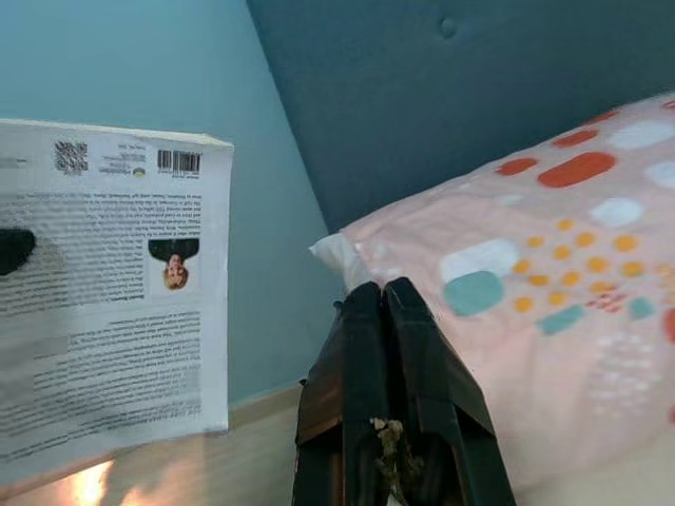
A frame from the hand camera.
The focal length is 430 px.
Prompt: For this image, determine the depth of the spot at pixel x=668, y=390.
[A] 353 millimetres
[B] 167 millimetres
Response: [A] 353 millimetres

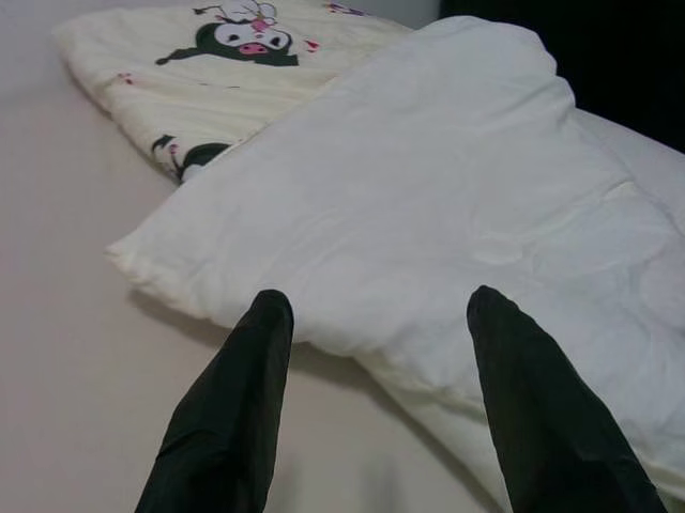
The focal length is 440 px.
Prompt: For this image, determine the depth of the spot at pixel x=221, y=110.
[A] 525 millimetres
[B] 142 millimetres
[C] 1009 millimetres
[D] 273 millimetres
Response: [A] 525 millimetres

